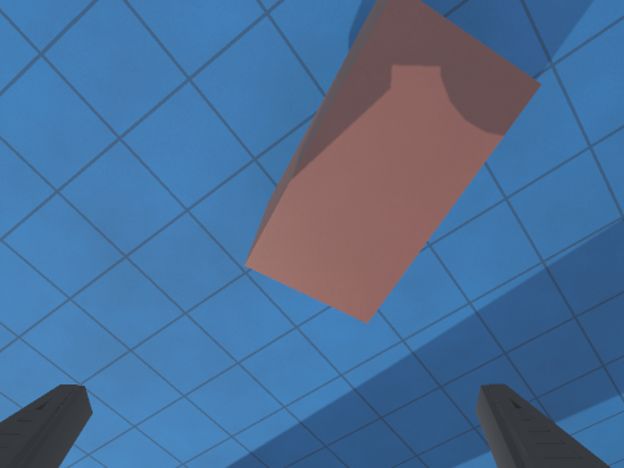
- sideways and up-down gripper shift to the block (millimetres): right 26, then up 53
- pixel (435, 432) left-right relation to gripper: right
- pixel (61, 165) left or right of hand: left
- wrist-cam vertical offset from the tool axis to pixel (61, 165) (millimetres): up 37
